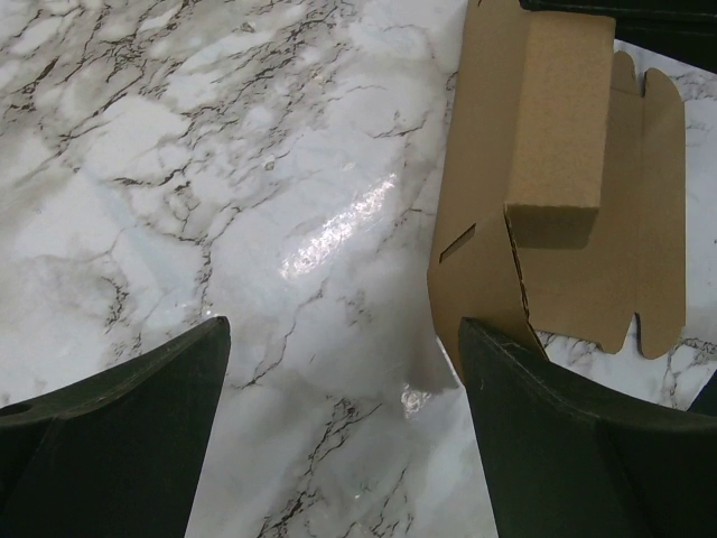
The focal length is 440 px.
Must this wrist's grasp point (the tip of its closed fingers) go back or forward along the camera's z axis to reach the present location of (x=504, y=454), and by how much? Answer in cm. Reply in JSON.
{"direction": "back", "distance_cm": 4.4}

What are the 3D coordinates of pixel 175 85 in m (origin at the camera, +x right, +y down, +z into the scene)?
(-0.081, -0.082, 0.190)

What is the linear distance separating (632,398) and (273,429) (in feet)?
0.418

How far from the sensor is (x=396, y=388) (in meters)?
0.183

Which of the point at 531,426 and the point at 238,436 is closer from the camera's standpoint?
the point at 531,426

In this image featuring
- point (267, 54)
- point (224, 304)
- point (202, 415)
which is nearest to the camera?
point (202, 415)

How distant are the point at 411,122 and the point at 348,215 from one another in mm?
58

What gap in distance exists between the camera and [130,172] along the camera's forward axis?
0.179 metres

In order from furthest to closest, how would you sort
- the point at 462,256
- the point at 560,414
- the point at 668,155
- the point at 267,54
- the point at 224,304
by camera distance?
the point at 668,155
the point at 267,54
the point at 224,304
the point at 462,256
the point at 560,414

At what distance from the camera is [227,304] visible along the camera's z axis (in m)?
0.176

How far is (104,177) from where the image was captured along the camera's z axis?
0.578 feet

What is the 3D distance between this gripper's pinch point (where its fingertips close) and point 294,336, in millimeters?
37

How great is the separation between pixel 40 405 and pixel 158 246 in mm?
106

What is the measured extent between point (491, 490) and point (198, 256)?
0.135 meters

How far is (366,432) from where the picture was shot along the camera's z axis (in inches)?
6.96

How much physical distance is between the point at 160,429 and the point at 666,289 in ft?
0.767

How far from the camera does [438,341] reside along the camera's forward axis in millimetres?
191

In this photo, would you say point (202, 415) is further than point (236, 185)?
No

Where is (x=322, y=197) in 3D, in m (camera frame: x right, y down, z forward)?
(-0.017, -0.034, 0.193)

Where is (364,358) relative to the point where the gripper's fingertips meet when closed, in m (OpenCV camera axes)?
(0.008, 0.016, 0.033)

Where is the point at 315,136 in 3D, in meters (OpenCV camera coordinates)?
(-0.021, -0.063, 0.199)

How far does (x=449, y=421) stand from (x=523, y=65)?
0.136m

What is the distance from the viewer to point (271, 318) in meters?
0.178

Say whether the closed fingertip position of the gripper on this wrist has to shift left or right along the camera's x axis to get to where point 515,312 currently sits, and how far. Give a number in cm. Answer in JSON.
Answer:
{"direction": "right", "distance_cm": 5.1}

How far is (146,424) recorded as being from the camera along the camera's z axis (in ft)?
0.305

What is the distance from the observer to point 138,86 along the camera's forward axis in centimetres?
18.7
